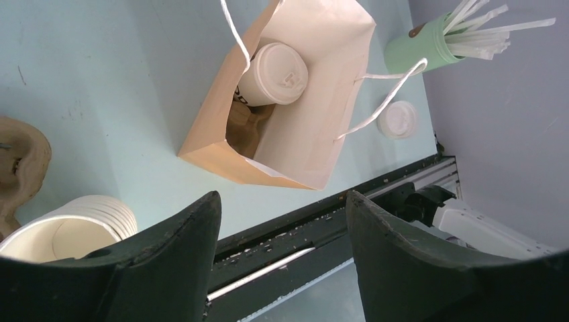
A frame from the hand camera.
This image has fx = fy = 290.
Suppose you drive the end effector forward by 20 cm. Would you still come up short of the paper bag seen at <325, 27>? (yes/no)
yes
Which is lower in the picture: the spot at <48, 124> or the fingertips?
the fingertips
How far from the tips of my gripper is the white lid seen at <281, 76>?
30.6 cm
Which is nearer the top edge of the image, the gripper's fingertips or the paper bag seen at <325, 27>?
the paper bag seen at <325, 27>
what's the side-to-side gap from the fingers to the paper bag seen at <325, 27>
5.3 cm to the right
